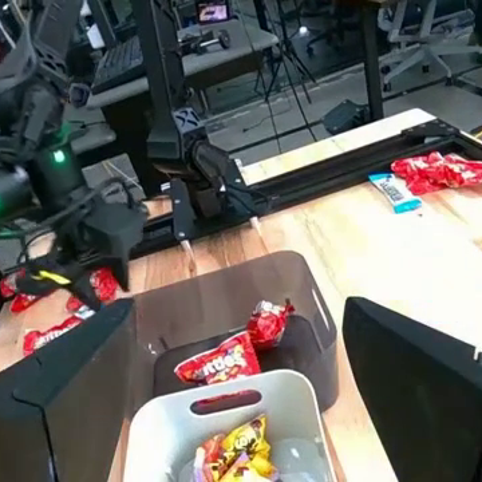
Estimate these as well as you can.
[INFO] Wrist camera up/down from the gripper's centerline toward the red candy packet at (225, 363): down
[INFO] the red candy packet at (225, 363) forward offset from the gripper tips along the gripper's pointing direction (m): 0.248
